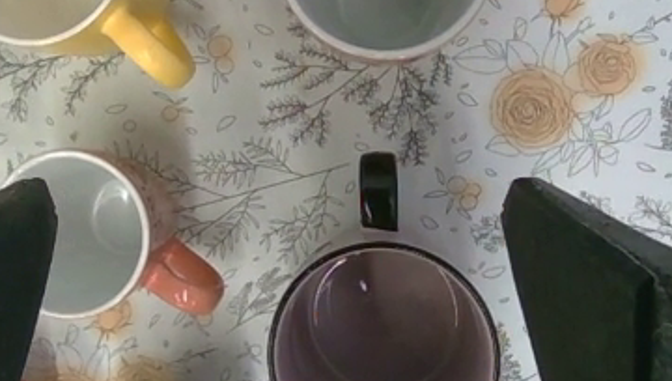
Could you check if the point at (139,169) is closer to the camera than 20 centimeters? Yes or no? No
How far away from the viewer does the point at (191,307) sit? I'd say 34.4 centimeters.
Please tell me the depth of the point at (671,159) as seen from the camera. About 39.5 centimeters.
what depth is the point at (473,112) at I'd estimate 39.9 centimeters.
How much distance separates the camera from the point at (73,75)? Close to 41.0 centimeters.
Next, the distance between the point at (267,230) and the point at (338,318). ~5.5 centimeters
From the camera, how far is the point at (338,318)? The depth is 39.8 centimeters.
